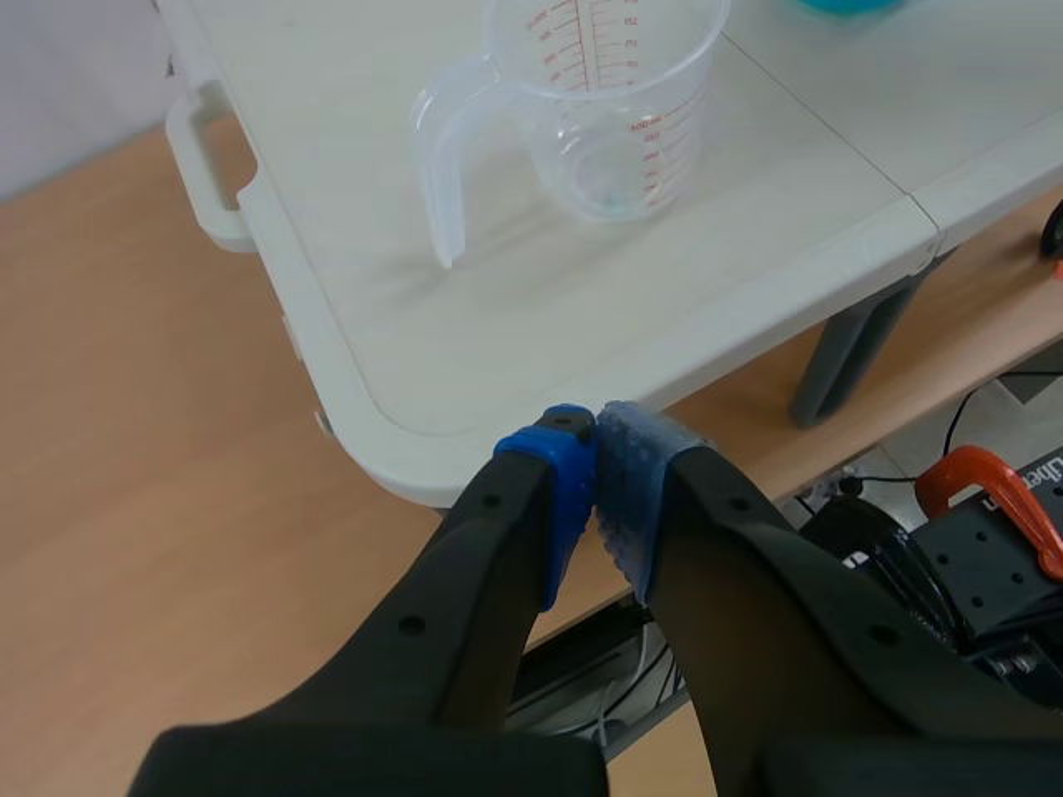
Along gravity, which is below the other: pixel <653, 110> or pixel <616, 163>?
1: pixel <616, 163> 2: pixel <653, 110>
1: pixel <616, 163>
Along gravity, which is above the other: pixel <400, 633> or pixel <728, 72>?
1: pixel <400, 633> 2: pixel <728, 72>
1: pixel <400, 633>
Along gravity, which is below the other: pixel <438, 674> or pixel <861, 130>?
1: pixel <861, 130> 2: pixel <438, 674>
1: pixel <861, 130>
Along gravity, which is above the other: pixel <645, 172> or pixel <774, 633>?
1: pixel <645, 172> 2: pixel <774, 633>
2: pixel <774, 633>
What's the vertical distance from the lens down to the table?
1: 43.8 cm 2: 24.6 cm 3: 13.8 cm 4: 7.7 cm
2: 24.6 cm
